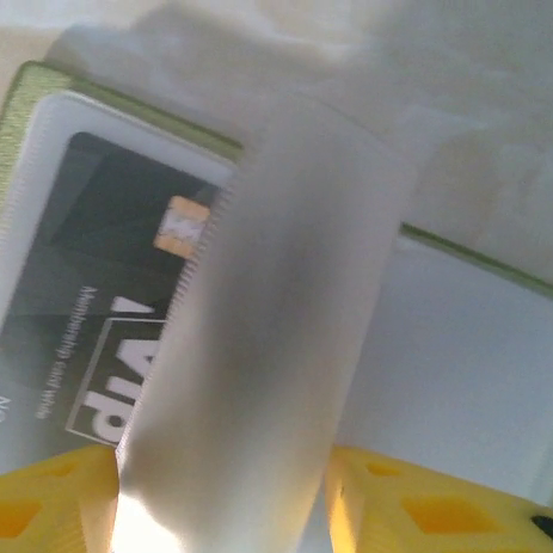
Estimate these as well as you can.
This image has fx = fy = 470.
Q1. Which direction, right or left, should a viewer glance to move from the dark card at (66, 346) over to the silvery card at (256, 336) in this picture?
A1. right

Q2. Of the two ends of the x-interval covering the dark card at (66, 346) and the silvery card at (256, 336), which, left or right, is set by the dark card at (66, 346)?
A2. left

